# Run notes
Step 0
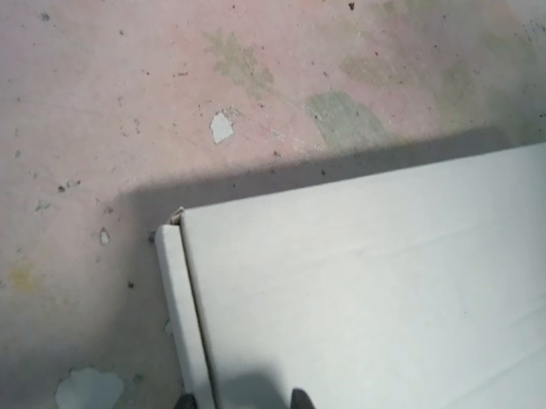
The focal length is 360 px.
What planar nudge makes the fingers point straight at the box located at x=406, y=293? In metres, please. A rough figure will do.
Just 0.06 metres to the right and 0.01 metres up.
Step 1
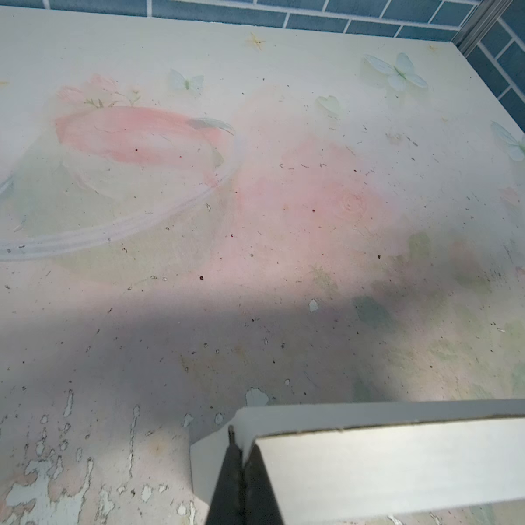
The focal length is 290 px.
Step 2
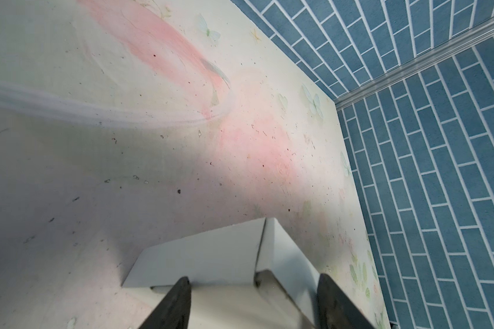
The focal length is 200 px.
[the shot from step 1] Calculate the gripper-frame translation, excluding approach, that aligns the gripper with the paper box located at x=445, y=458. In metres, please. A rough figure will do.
0.07 metres to the right and 0.01 metres down in the tool frame.
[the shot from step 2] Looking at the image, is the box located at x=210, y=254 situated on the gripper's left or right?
The box located at x=210, y=254? left.
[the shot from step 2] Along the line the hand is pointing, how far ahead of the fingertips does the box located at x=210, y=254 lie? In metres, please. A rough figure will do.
I'd say 0.01 metres.
